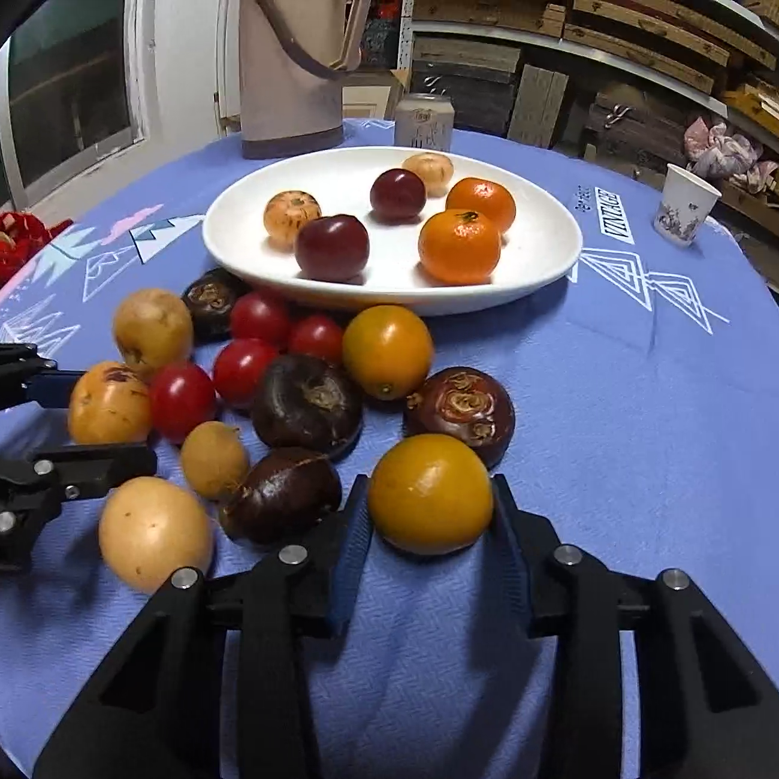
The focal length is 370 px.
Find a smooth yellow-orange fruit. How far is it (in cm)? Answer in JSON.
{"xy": [429, 491], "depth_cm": 9.5}
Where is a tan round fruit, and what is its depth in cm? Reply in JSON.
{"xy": [216, 464], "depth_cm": 10.8}
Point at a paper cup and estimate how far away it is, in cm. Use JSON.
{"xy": [689, 198], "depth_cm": 28.3}
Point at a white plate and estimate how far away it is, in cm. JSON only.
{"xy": [542, 247], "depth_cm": 22.9}
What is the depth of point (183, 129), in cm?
89.5
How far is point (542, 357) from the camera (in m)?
0.181
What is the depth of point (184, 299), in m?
0.162
